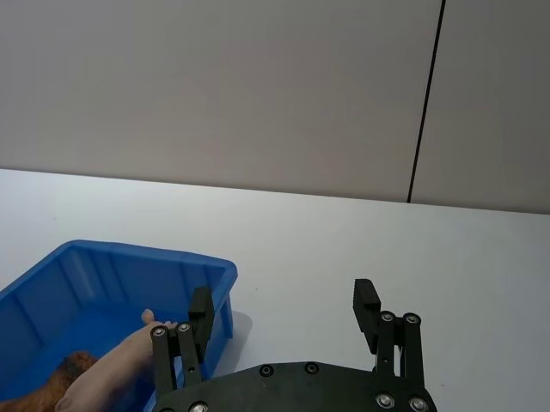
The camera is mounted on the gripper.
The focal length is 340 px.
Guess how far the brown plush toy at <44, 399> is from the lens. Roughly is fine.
228mm
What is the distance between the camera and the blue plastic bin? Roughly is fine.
348mm
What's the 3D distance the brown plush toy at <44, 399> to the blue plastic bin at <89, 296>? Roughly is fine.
131mm
